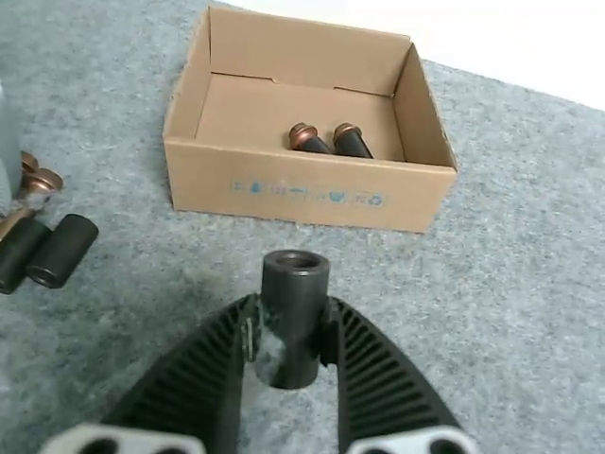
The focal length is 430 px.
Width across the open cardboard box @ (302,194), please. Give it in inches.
6.1

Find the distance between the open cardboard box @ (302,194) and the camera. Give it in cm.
23.1

